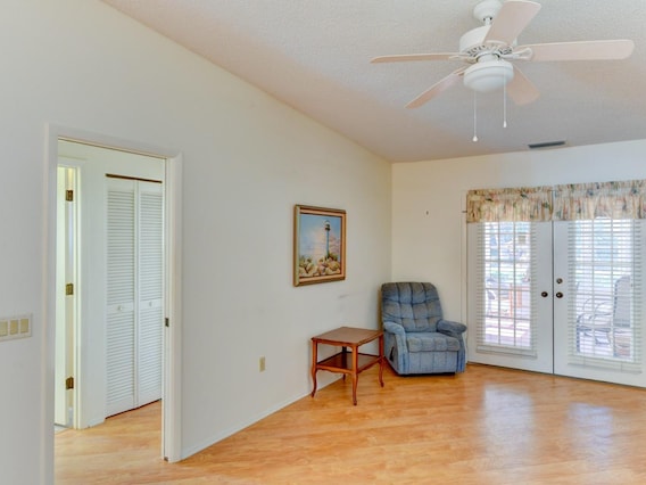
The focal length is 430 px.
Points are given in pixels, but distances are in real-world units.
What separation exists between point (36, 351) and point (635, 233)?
5055mm

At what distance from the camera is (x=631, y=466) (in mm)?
2806

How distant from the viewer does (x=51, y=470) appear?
2.17 metres

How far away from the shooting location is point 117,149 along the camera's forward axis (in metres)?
2.50

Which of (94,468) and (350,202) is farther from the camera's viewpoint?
(350,202)

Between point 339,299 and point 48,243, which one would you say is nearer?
point 48,243

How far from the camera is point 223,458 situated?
9.42 feet

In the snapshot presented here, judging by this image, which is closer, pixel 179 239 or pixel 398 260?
pixel 179 239

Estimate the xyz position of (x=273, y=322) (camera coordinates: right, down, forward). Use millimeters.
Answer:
(-421, 682, 3661)

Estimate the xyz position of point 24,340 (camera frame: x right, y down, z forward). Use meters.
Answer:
(-1.44, 0.48, 2.08)

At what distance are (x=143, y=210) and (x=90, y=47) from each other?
1633mm

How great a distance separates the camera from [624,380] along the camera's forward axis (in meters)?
4.36

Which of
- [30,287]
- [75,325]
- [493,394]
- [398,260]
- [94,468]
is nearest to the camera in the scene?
[30,287]

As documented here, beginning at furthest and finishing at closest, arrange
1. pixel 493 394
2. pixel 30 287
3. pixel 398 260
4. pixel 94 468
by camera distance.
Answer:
1. pixel 398 260
2. pixel 493 394
3. pixel 94 468
4. pixel 30 287

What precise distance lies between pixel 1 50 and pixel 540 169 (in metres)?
4.81

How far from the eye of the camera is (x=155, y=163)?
3785 millimetres

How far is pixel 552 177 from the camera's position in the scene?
4722mm

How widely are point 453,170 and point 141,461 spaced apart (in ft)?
14.5

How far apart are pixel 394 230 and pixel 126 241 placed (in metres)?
3.34

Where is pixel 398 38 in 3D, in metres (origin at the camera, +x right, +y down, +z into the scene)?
(0.43, -1.17, 2.48)

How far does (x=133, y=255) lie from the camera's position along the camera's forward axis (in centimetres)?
367

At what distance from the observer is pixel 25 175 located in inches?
81.7

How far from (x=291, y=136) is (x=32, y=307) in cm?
246
